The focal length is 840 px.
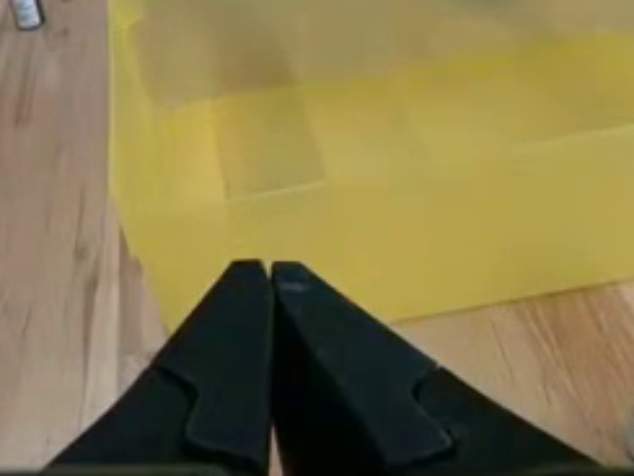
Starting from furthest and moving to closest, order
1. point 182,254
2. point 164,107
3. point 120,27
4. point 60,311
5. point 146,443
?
point 164,107, point 120,27, point 60,311, point 182,254, point 146,443

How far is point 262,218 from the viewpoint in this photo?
0.817 ft

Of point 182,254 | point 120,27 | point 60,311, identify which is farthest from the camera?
point 120,27

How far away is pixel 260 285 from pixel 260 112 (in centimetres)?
30.9

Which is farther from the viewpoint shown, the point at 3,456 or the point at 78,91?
the point at 78,91

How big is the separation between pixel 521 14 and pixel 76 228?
235mm

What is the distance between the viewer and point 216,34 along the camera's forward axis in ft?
1.282

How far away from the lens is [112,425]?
0.065 metres

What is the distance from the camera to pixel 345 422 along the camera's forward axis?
0.072 meters

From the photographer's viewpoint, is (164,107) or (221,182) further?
(164,107)

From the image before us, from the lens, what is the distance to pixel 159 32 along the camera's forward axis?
38.3 cm

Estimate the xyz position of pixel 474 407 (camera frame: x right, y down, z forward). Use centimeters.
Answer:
(1.2, 1.3, 7.1)

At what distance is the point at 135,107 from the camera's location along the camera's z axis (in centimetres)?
33.5

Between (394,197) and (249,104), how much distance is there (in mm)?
171

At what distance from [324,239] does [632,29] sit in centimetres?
23.1

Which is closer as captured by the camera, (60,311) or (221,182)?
(60,311)

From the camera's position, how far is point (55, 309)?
12.15 inches

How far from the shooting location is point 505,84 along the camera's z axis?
1.327 feet

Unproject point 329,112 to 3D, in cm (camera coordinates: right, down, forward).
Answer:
(0.5, -5.9, 39.5)

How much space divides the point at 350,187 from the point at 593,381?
0.305 feet

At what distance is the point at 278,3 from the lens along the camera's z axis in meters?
0.389

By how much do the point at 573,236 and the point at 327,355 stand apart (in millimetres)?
214

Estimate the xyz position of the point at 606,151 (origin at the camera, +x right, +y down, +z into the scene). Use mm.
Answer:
(82, -26, 257)
